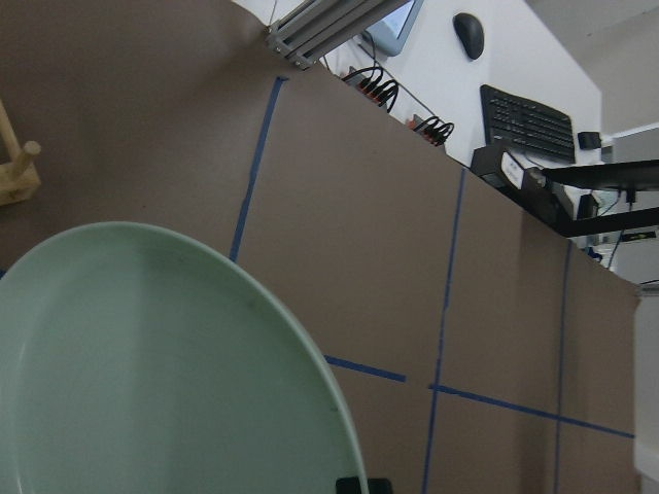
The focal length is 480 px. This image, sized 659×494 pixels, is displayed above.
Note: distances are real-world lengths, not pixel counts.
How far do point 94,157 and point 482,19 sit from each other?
102.4cm

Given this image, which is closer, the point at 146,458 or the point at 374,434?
the point at 146,458

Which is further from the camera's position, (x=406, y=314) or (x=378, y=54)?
(x=378, y=54)

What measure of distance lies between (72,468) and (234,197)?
15.67 inches

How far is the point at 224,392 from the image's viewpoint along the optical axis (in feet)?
0.633

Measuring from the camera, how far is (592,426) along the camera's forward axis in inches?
43.21

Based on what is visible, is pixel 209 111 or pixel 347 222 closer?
pixel 209 111

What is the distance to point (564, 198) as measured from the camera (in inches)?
49.31

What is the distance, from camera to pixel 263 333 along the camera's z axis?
0.192m

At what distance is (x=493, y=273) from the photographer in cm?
89.8

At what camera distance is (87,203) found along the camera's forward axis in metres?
0.470

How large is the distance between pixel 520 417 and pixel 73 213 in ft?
2.759

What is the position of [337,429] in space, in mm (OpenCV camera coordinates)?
(3, 68, 182)

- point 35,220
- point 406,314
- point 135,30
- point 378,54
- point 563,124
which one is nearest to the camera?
point 35,220

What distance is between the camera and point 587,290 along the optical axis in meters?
1.128

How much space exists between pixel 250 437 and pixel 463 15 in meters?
1.134

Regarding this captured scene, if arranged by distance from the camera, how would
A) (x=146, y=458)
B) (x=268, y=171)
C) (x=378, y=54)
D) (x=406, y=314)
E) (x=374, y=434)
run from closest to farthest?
(x=146, y=458)
(x=268, y=171)
(x=374, y=434)
(x=406, y=314)
(x=378, y=54)

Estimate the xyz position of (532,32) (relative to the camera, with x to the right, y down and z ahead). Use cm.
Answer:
(56.1, -60.2, 132.1)

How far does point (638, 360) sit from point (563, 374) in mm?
421

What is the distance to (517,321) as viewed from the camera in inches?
36.71

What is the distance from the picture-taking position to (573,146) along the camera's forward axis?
1.362m

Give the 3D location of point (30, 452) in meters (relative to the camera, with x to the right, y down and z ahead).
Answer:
(-0.132, 0.090, 0.211)

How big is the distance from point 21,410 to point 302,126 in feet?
1.664
